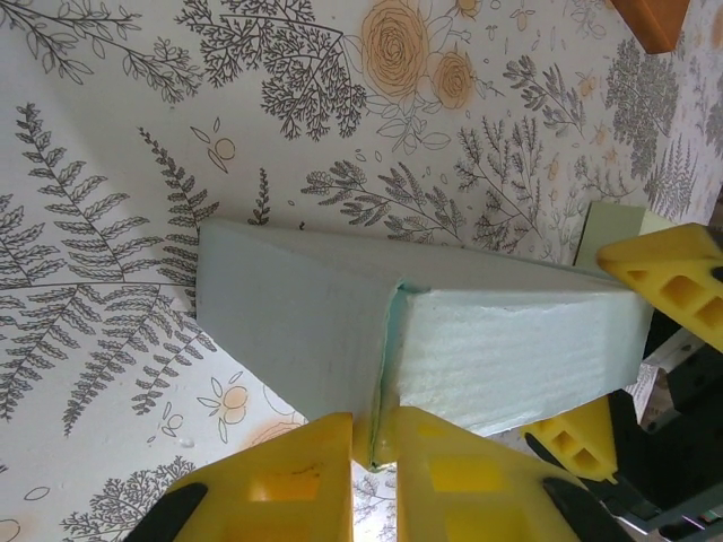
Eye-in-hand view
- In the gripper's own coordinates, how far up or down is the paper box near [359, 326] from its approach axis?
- up: 2.0 centimeters
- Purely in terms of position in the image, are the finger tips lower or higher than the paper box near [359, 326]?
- lower
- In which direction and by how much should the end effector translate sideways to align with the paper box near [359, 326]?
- left: 0.3 centimeters
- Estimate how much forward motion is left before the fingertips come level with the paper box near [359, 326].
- 1.0 centimeters
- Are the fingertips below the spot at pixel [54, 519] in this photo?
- no
